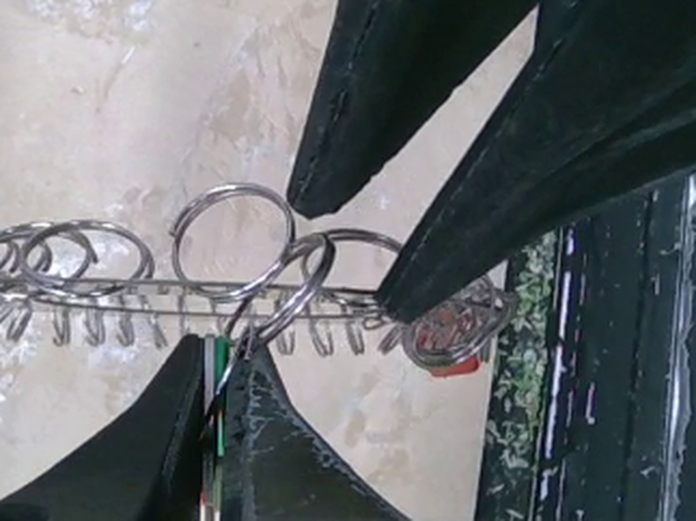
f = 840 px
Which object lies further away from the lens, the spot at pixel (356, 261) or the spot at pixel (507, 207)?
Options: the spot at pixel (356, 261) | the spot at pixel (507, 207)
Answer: the spot at pixel (356, 261)
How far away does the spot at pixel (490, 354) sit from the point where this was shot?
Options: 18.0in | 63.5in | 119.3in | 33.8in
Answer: 18.0in
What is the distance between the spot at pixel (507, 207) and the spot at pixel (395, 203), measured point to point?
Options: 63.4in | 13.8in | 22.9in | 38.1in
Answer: 13.8in
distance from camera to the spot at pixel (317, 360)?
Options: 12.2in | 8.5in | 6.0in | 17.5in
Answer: 17.5in
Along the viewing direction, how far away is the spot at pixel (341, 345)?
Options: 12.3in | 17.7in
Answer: 17.7in
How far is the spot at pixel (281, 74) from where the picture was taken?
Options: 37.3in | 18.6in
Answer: 18.6in
